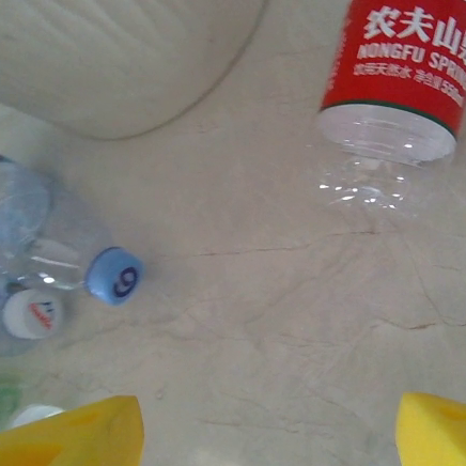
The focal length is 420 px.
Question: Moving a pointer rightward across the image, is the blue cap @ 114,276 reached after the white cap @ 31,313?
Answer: yes

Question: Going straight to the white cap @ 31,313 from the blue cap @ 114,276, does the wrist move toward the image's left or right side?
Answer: left

